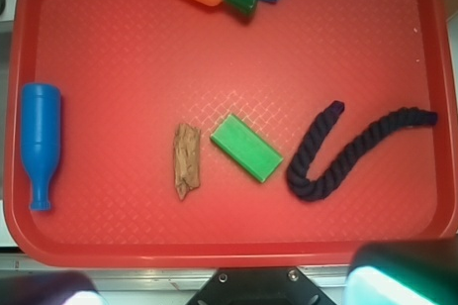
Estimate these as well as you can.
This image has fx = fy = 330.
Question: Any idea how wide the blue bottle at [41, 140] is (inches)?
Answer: Around 1.2 inches.

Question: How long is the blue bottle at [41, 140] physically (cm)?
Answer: Around 10.9 centimeters.

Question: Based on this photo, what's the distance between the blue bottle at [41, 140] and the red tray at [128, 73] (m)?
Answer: Around 0.096 meters.

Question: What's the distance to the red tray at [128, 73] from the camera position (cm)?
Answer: Around 29.7 centimeters.

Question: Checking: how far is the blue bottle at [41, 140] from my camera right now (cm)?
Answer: Around 26.8 centimeters.

